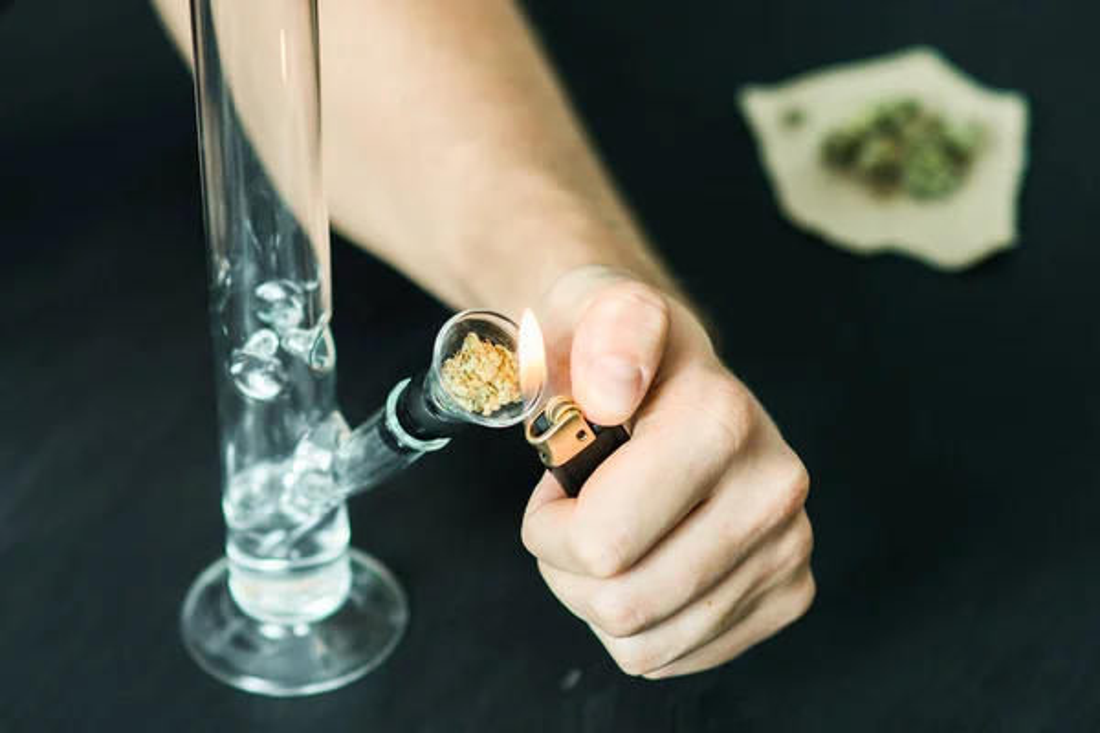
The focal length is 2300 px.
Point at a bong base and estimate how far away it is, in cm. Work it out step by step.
Position in the image: (296, 644)
Opposite edges: (184, 644), (407, 623)
Apparent size = √((407 − 184)² + (644 − 623)²) = 224 px
Real size ≈ 7.5 cm
Distance from the camera = focal length × real size ÷ apparent size = 2300 × 7.5 ÷ 224 = 77.0 cm
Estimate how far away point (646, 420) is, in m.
0.691
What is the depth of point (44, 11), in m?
1.000
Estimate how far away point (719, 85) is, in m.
1.033
